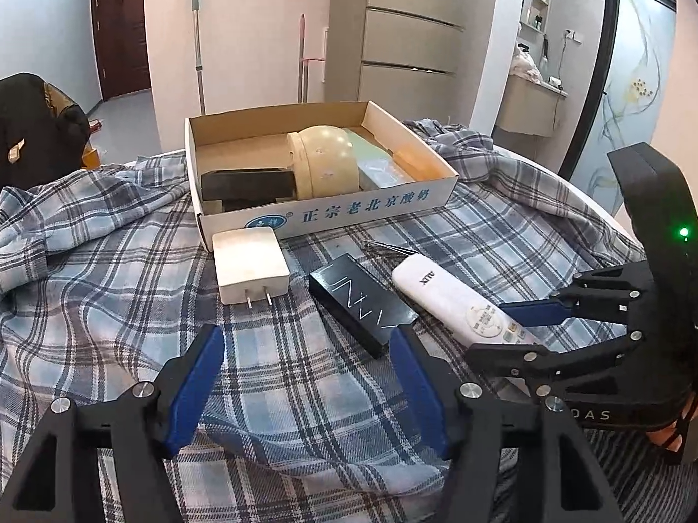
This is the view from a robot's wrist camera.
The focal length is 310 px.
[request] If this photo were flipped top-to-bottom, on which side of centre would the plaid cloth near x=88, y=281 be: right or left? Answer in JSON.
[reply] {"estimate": "left"}
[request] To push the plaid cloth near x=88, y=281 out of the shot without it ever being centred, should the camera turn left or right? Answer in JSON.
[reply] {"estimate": "right"}
